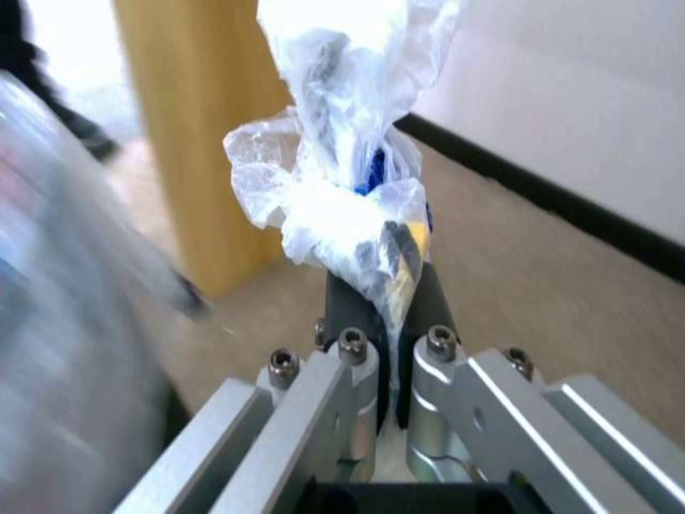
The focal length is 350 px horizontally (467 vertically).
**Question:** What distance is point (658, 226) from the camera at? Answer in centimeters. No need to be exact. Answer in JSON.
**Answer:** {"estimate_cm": 62}

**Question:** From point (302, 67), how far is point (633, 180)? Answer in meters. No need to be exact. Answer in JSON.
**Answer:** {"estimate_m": 0.74}

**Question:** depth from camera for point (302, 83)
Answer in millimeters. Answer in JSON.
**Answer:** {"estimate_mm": 126}

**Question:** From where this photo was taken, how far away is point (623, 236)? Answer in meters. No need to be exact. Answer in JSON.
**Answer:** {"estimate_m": 0.64}

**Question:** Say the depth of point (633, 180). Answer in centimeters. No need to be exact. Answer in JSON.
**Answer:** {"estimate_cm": 63}

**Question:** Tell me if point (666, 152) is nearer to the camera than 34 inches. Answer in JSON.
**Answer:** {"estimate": true}

